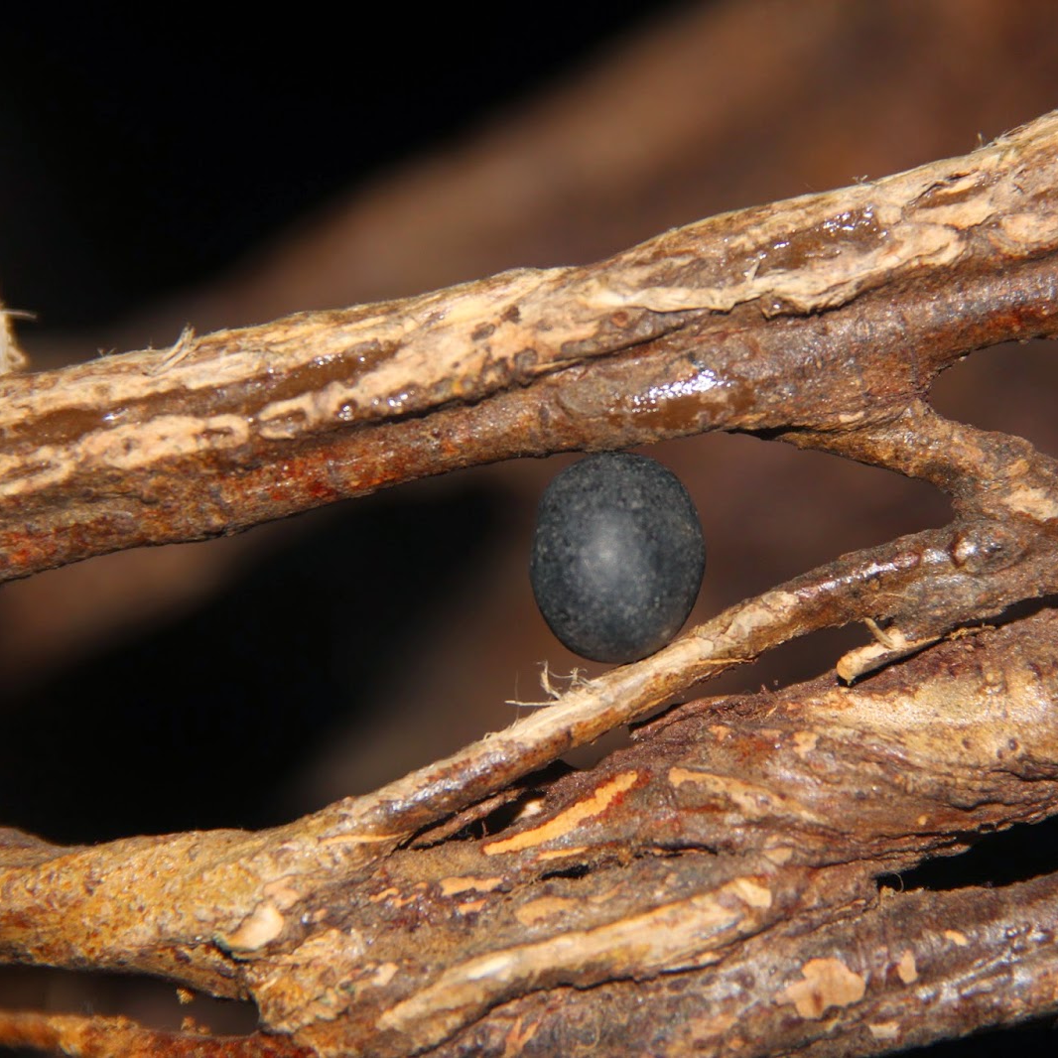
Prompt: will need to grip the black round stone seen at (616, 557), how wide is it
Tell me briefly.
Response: It's about 0.8 cm across.

